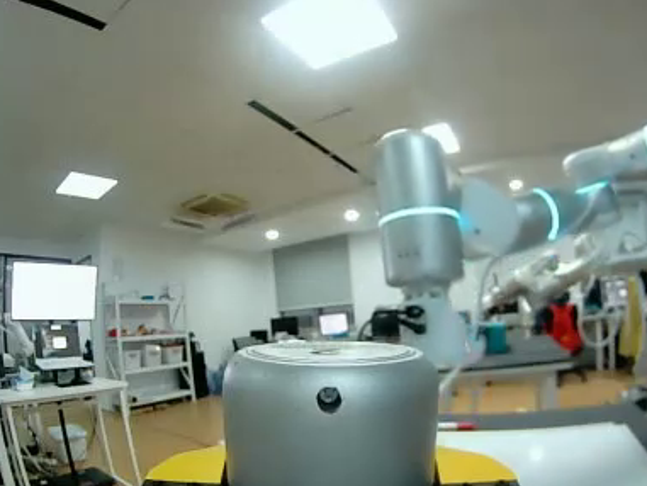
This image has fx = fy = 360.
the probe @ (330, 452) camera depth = 0.06 m.
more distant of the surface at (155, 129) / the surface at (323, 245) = The surface at (323, 245).
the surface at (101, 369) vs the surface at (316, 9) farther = The surface at (101, 369).
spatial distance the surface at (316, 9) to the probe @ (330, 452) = 2.03 m.
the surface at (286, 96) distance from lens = 2.53 m.
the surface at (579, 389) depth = 2.79 m.
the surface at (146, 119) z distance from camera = 2.51 m.
